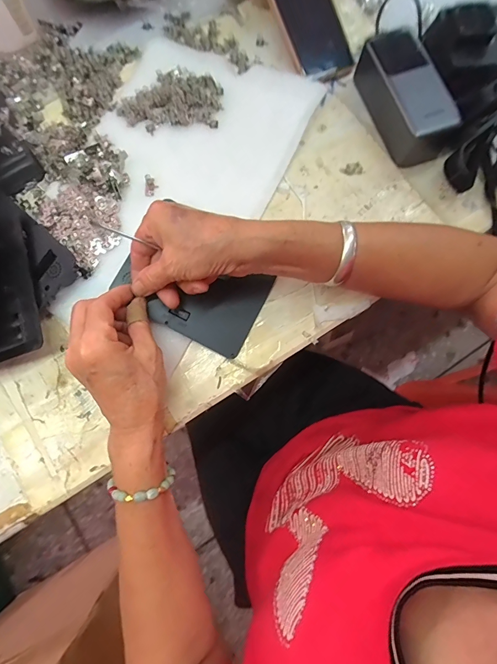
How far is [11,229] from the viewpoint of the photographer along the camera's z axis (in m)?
0.326

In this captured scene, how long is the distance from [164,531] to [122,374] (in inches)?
5.24

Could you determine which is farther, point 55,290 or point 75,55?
point 75,55

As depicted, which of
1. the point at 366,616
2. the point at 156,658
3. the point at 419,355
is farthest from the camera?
the point at 419,355

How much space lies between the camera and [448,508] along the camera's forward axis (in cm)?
22.7

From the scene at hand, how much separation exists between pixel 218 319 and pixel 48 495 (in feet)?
0.715

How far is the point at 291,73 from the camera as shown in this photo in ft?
1.260

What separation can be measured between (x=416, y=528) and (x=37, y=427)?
12.45 inches

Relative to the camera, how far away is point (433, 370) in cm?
120.6

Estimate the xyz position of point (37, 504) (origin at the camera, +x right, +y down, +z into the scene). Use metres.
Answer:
(-0.187, 0.152, 0.316)

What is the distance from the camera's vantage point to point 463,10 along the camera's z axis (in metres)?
0.363

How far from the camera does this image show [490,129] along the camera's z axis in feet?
1.176

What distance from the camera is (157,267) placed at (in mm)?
290

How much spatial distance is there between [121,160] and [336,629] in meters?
0.423

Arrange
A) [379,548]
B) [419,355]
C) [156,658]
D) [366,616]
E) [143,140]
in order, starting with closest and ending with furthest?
[366,616] → [379,548] → [156,658] → [143,140] → [419,355]

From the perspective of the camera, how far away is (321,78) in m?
0.398

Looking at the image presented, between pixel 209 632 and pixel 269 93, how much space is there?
52.1cm

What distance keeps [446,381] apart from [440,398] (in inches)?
2.03

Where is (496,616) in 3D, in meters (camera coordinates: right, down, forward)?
(0.117, 0.134, 0.178)

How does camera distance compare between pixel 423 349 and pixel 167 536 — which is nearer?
pixel 167 536

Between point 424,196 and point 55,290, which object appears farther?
point 424,196

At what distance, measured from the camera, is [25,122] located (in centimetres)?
37.4

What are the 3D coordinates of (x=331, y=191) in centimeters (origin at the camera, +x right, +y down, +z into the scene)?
(8.8, -14.9, 37.8)
